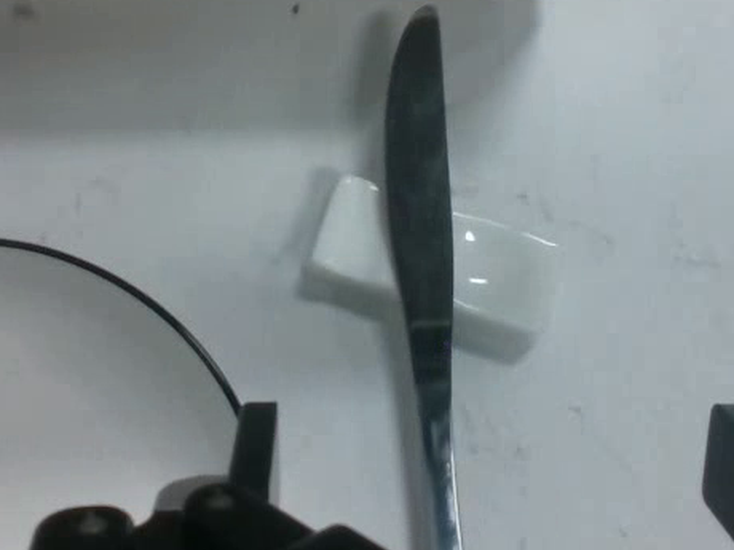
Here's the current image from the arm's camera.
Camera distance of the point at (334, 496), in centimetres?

27.9 centimetres

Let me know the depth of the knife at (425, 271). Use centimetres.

27.6 centimetres

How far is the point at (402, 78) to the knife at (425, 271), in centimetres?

5.9 centimetres

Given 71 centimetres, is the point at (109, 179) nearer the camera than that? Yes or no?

yes

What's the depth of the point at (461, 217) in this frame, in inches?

11.1 inches

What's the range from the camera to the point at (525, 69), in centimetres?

30.8 centimetres

